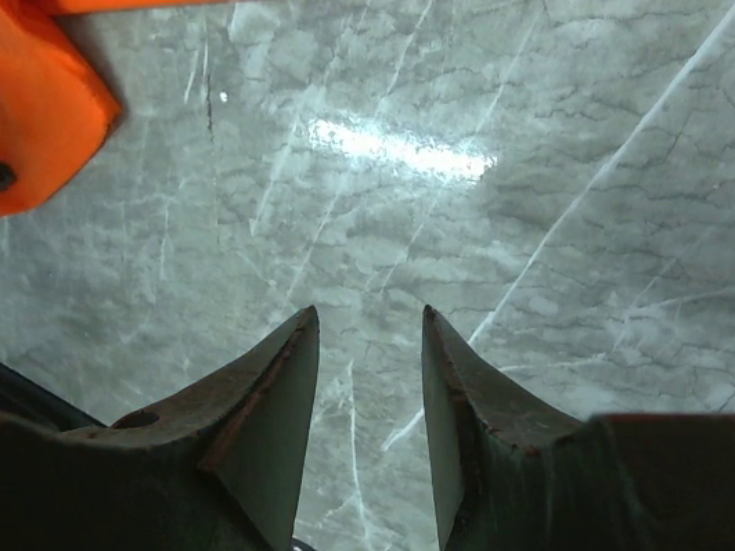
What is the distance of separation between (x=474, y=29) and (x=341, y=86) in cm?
5.3

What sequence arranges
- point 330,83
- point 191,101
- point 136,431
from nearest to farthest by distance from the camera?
1. point 136,431
2. point 330,83
3. point 191,101

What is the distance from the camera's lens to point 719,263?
155 mm

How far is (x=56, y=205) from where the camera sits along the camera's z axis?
32.0 centimetres

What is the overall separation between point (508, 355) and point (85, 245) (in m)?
0.25

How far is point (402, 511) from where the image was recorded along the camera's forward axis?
274 millimetres

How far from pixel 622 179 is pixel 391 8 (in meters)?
0.09

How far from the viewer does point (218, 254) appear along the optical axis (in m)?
0.26

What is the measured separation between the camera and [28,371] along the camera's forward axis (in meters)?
0.43

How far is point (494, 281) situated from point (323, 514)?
188 millimetres

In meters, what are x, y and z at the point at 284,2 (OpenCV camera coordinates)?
(-0.030, -0.098, 0.192)

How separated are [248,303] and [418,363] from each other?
92 mm

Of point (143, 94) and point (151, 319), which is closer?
point (143, 94)

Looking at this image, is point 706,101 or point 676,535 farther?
point 706,101

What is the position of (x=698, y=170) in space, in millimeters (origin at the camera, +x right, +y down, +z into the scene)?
(93, -29, 148)

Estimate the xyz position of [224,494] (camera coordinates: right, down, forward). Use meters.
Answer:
(-0.018, 0.028, 0.072)

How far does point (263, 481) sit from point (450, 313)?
0.422ft

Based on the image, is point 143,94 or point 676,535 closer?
point 676,535

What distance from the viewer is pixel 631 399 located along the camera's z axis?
0.19m

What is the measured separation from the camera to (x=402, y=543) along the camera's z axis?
0.28 m

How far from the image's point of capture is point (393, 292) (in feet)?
0.72

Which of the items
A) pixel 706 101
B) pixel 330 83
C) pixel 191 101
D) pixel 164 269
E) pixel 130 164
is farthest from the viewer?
pixel 164 269

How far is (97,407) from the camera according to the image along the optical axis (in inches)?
15.71
